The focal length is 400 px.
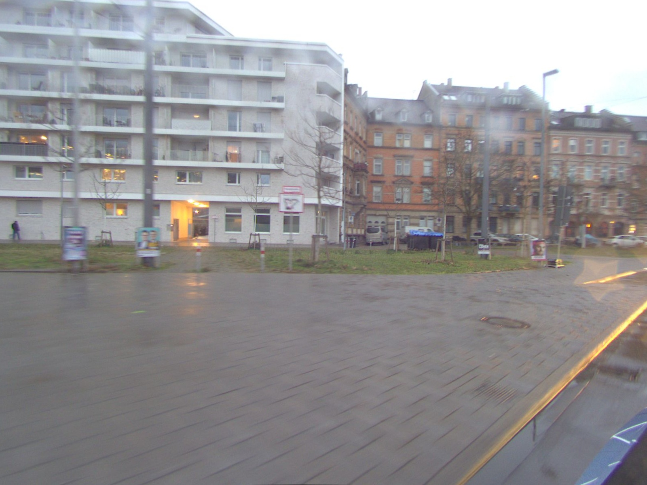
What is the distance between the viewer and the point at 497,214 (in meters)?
57.3

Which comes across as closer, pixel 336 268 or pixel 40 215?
pixel 336 268

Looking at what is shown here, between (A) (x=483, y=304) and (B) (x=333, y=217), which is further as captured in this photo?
(B) (x=333, y=217)

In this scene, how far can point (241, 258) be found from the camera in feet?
55.8

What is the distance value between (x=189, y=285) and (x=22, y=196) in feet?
118

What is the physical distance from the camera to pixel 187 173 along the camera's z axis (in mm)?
36579

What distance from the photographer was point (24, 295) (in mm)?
7149

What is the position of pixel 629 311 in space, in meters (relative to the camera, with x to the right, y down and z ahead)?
(6.16, 1.34, 8.45)

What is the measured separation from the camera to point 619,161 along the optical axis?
60.0 meters

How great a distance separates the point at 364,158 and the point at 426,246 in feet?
81.4

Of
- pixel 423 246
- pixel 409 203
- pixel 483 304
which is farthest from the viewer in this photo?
pixel 409 203

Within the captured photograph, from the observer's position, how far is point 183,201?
129ft

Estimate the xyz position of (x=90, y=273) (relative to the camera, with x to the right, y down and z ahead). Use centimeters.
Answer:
(-625, 80, 1047)

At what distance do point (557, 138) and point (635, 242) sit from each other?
810 inches

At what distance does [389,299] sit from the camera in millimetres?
8154

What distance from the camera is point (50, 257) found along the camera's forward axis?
43.9 ft

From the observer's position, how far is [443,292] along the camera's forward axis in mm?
9314

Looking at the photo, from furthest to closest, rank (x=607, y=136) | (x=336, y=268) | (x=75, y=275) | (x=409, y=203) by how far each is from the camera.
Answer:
1. (x=607, y=136)
2. (x=409, y=203)
3. (x=336, y=268)
4. (x=75, y=275)

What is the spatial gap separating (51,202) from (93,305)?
117 ft

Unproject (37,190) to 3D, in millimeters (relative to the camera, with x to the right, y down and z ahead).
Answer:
(-25577, -4427, 34549)

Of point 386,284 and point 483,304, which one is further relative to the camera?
point 386,284

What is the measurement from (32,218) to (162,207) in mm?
11487

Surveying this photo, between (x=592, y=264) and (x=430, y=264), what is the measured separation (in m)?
9.86
